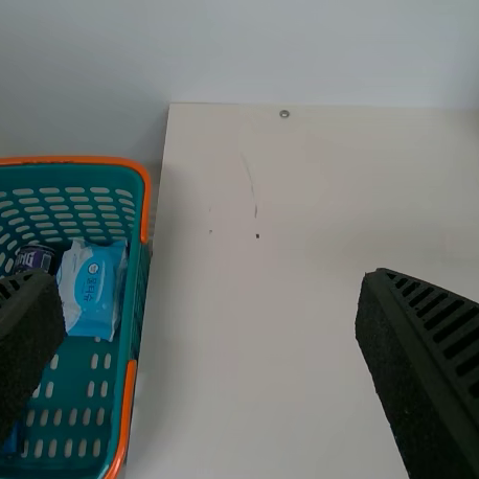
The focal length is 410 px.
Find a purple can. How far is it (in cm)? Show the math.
Position in the image: (32, 255)
Edge pixels: (16, 258), (54, 258)
Apparent span = 54 - 16 = 38 px
Actual span ≈ 5.3 cm
Depth = focal length * actual span / apparent span = 410 * 5.3 / 38 = 57.2 cm
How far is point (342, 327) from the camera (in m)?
0.450
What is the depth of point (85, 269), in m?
0.582
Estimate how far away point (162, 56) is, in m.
0.532
